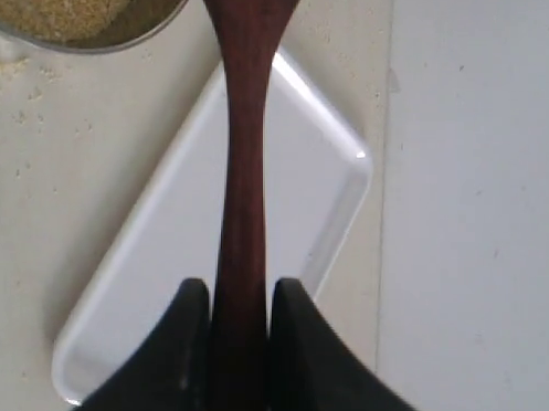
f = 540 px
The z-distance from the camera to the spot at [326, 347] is 0.090 meters.
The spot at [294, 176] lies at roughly 0.431 meters from the camera.
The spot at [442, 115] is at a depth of 0.466 meters.
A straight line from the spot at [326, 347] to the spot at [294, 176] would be 0.344 meters long.
